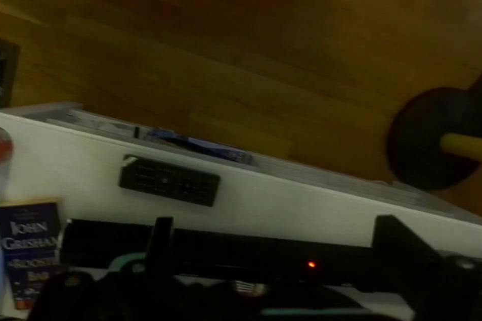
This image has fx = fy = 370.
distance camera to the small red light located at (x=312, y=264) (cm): 59.0
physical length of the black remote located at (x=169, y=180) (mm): 161
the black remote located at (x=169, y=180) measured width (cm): 5.6
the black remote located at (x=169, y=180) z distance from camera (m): 0.611
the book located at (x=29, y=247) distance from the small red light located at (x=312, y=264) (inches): 18.4
